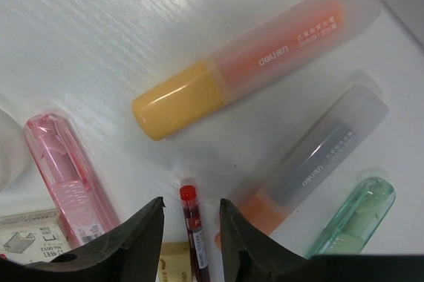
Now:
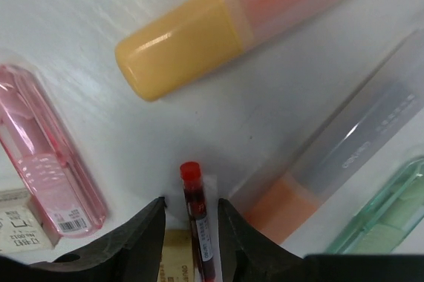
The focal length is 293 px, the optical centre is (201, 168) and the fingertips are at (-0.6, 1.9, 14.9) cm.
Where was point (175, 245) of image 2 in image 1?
[176, 254]
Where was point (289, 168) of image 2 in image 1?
[262, 185]
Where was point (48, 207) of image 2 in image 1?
[74, 223]
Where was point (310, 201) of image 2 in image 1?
[279, 212]
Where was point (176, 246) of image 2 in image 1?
[176, 255]
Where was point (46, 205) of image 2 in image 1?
[72, 222]
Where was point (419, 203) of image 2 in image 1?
[372, 216]
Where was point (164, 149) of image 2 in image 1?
[167, 176]
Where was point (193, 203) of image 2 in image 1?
[190, 219]
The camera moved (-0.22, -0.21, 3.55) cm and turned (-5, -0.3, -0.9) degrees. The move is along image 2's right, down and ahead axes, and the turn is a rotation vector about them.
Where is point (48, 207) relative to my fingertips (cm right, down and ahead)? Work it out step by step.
Match in image 1: (74, 223)
Lens distortion: small
Without the rotation = (74, 223) rotated by (5, 0.3, 0.9) degrees = (77, 195)
Parallax in x = 77 - 48 = 29 px
Pixels from centre = 77 - 201 = -124 px
Depth = (focal length * move right - pixels from centre * move ahead) / parallax = (293 * (-0.22) - (-124) * 3.55) / 29 = (-64.46 - (-440.2)) / 29 = 375.74 / 29 = 13.0 cm
Right of the camera = (x - centre x) * depth / focal length = (48 - 201) * 13.0 / 293 = -6.8 cm
Down from the camera = (y - centre y) * depth / focal length = (207 - 168) * 13.0 / 293 = 1.7 cm
Offset = (right, down, depth) - fingertips = (-6.8, 1.7, 13.0) - (-0.6, 1.9, 14.9) = (-6.2, -0.2, -1.9) cm
Between the fingers? no
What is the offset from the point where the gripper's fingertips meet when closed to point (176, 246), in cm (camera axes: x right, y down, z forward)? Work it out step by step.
Match in image 1: (176, 255)
Lens distortion: small
Without the rotation = (176, 255) rotated by (5, 0.3, 0.9) degrees = (177, 227)
Parallax in y = 227 - 246 = -19 px
Pixels from centre = 227 - 168 = 59 px
Depth = (focal length * move down - pixels from centre * move ahead) / parallax = (293 * (-0.21) - 59 * 3.55) / (-19) = (-61.53 - 209.45) / (-19) = -270.98 / (-19) = 14.3 cm
Right of the camera = (x - centre x) * depth / focal length = (176 - 201) * 14.3 / 293 = -1.2 cm
Down from the camera = (y - centre y) * depth / focal length = (246 - 168) * 14.3 / 293 = 3.8 cm
Offset = (right, down, depth) - fingertips = (-1.2, 3.8, 14.3) - (-0.6, 1.9, 14.9) = (-0.6, 1.9, -0.6) cm
Between the fingers? yes
